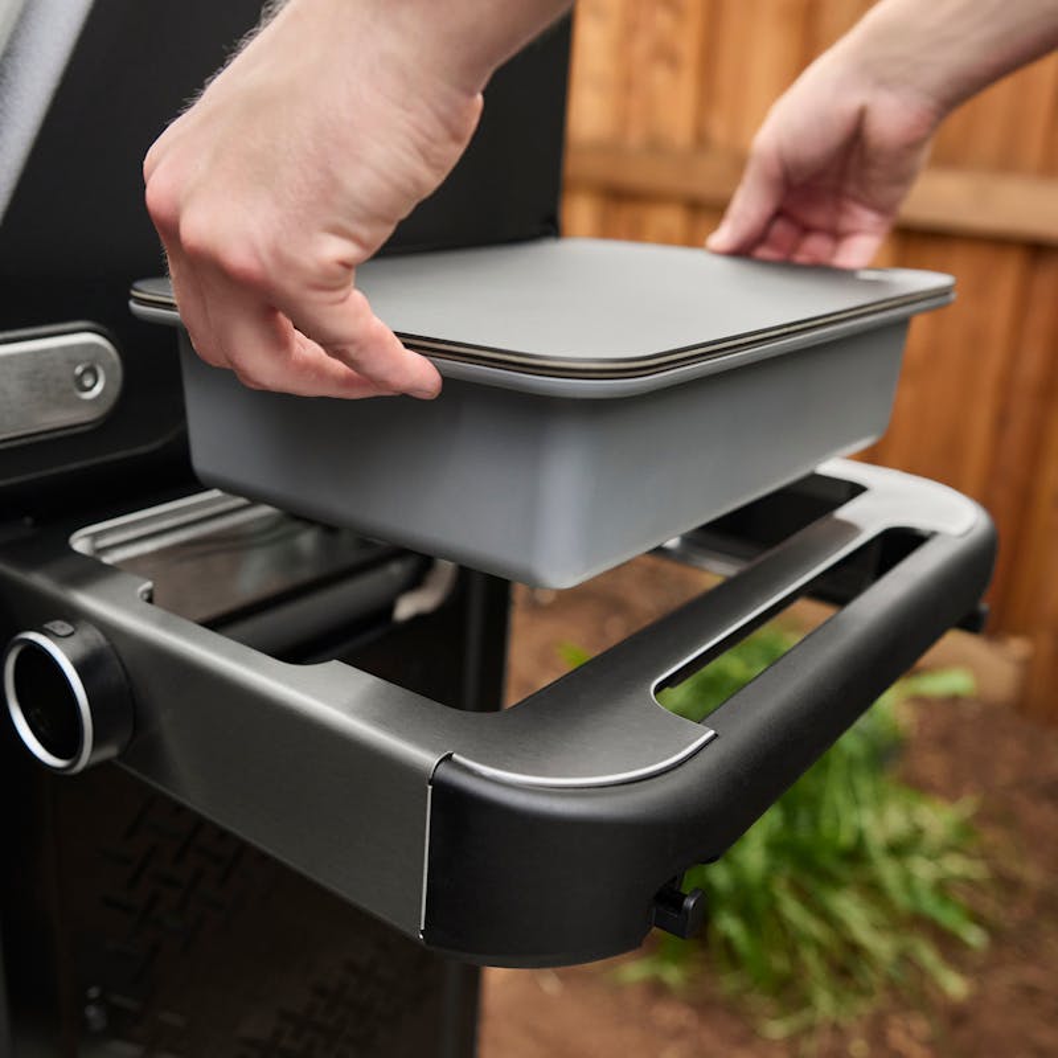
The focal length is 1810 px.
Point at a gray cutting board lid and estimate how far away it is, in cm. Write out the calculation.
Location: (615, 304)
Opposite edges: (139, 304), (946, 298)
Apparent size = sqrt((946 - 139)^2 + (304 - 298)^2) = 807 px
Actual size ≈ 40.0 cm
Distance from the camera = focal length * actual size / apparent size = 1810 * 40.0 / 807 = 89.7 cm
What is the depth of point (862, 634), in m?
0.941
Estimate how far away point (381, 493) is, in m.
0.863
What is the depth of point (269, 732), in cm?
84.5
